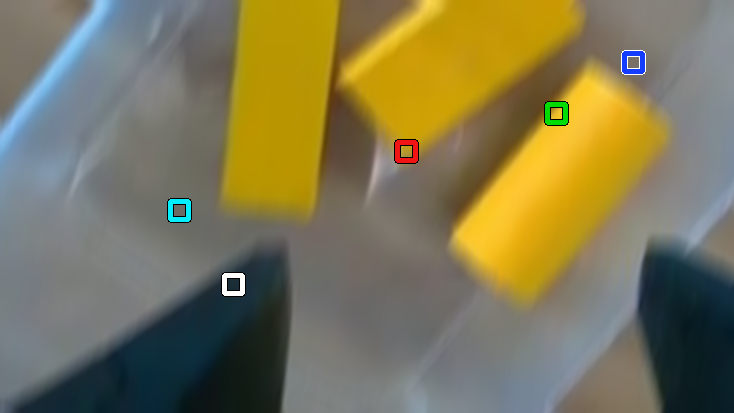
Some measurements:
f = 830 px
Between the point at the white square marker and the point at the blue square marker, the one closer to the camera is the point at the white square marker.
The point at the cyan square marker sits 24 cm from the camera.
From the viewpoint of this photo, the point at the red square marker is 22 cm away.
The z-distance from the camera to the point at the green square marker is 22 cm.
